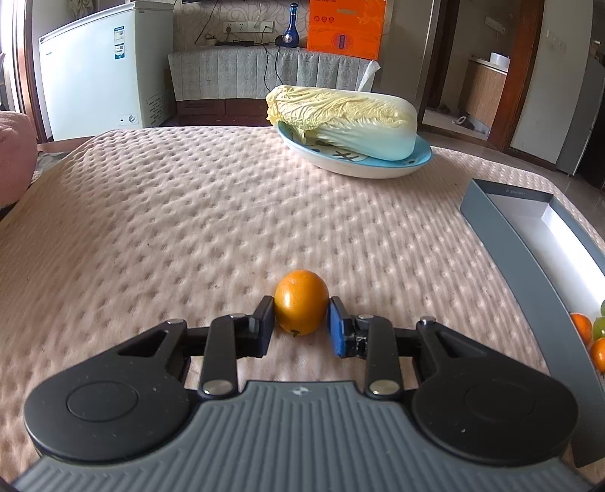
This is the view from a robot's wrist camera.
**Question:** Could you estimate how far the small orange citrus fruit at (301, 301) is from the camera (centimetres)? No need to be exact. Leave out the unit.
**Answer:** 14

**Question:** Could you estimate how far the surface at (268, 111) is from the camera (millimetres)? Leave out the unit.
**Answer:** 343

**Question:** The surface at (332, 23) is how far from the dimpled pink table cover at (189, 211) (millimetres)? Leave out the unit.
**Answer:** 1497

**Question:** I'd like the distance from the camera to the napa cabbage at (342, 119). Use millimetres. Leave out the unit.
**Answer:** 307

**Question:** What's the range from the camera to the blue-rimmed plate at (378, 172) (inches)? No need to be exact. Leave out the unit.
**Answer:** 11

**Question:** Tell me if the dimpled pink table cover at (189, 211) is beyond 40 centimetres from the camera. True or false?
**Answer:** false

